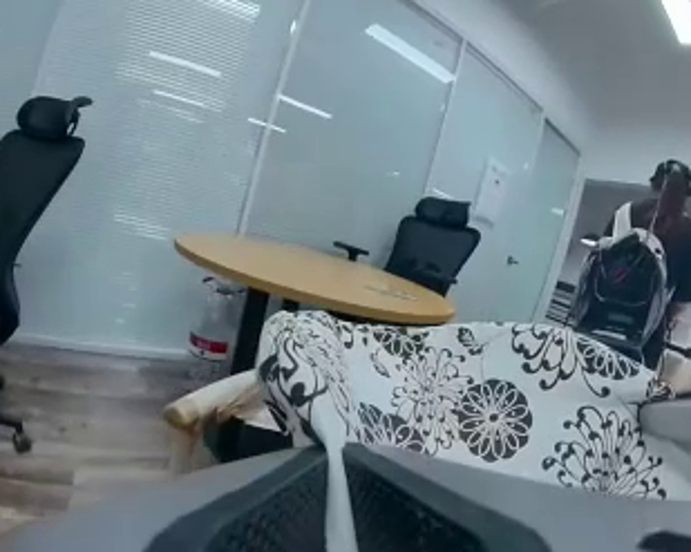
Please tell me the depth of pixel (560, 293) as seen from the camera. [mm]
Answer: About 3253mm from the camera.
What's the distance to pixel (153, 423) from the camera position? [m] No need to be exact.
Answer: Maybe 1.11m.
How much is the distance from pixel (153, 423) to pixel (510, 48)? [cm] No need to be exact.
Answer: ~324cm
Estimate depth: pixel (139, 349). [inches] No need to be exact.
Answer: Close to 60in.
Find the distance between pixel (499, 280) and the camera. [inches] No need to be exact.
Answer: 107in.
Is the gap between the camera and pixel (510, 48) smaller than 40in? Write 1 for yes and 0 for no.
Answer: 0
